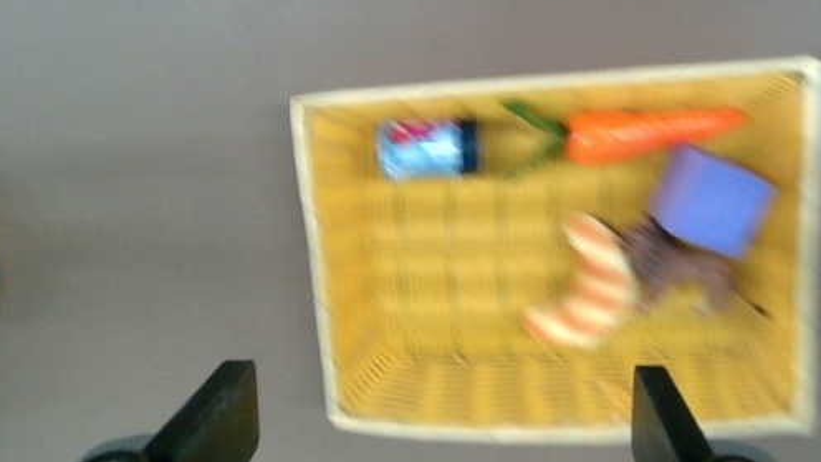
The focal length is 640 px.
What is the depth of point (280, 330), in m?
0.592
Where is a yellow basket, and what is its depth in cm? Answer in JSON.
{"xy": [429, 267], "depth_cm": 56.7}
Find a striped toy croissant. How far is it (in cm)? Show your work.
Pixel: (601, 297)
Edges: (562, 345), (615, 234)
Apparent span = √((615 − 562)² + (345 − 234)²) = 123 px
Physical span ≈ 10.4 cm
Distance = focal length × physical span ÷ apparent span = 640 × 10.4 ÷ 123 = 54.1 cm
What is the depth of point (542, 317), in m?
0.548
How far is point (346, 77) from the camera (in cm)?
54.8
